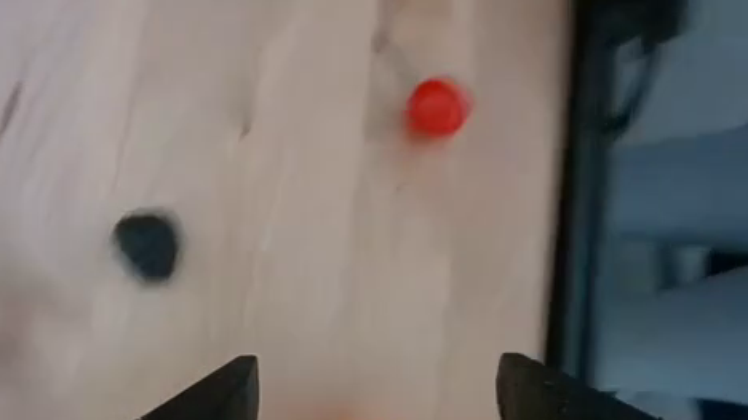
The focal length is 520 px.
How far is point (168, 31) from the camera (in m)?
0.202
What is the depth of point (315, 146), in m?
0.210
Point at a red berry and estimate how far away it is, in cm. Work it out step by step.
Pixel: (438, 101)
Opposite edges: (409, 98), (467, 117)
Size in pixels = sqrt((467 - 409)**2 + (117 - 98)**2) = 61 px
Physical size ~ 2.4 cm
Distance = focal length * physical size / size in pixels = 520 * 2.4 / 61 = 20.5 cm
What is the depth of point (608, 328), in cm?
22.7
